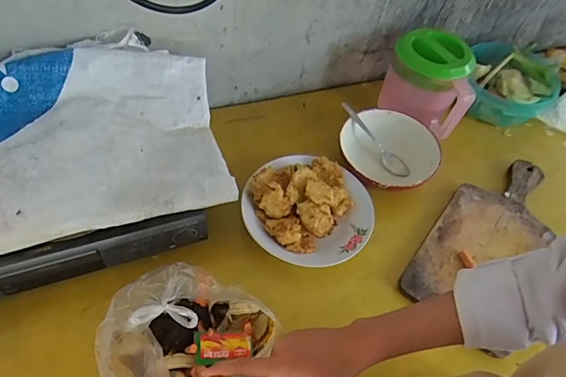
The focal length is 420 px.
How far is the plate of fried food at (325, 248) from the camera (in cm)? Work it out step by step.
Edges: (241, 211), (374, 211)
Actual size: about 21.2 cm
Size in pixels = 374 - 241 = 133 px
Distance from the camera = focal length * actual size / size in pixels = 420 * 21.2 / 133 = 66.9 cm
